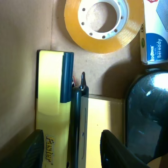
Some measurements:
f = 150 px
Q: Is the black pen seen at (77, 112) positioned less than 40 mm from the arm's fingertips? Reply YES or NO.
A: YES
